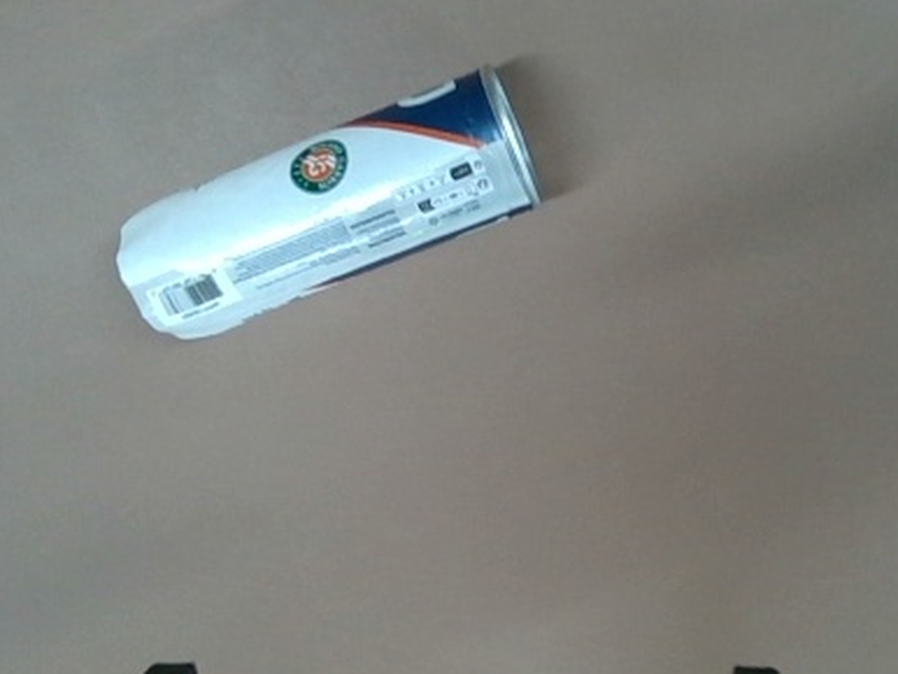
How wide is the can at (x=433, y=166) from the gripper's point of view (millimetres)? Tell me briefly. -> A gripper closing on the can at (x=433, y=166) needs an opening of about 67 mm.
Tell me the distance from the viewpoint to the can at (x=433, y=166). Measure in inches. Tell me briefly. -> The estimated depth of the can at (x=433, y=166) from the camera is 16.7 in.
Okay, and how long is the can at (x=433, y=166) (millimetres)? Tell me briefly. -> The estimated length of the can at (x=433, y=166) is 208 mm.
